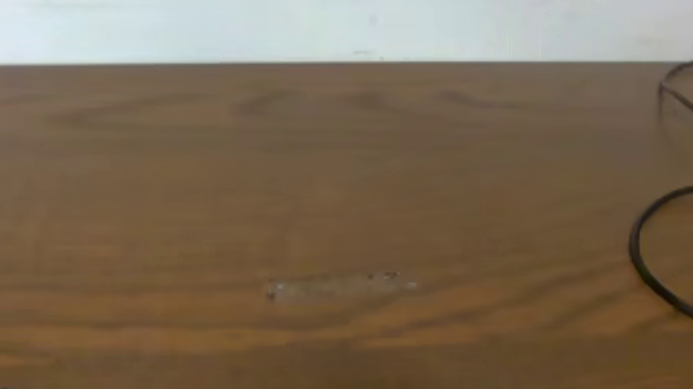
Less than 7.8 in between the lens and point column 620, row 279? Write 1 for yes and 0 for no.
0
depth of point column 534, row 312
That's 342 mm.
